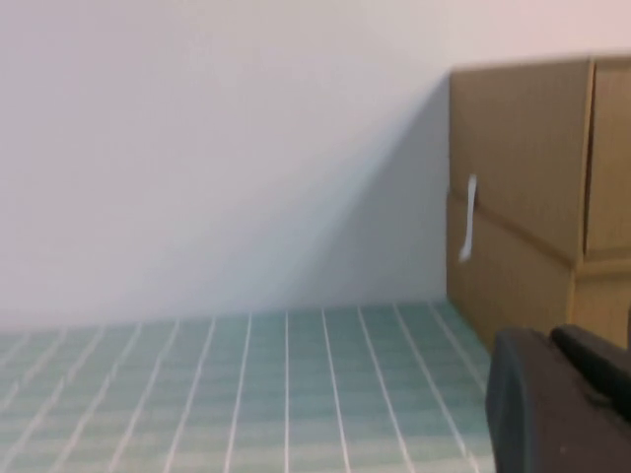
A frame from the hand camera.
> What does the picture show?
A blurry view of a greenish-grey surface with pale lines in front of a plain white wall, with a brown box-like object on the right and a dark shape in the lower right corner.
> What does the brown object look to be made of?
Cardboard or wood
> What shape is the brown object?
It is boxy, with straight edges and flat sides.
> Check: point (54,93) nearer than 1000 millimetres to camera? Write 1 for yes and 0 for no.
1
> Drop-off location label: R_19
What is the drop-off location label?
The drop-off location label is R_19.
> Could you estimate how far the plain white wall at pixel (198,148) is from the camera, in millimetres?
705
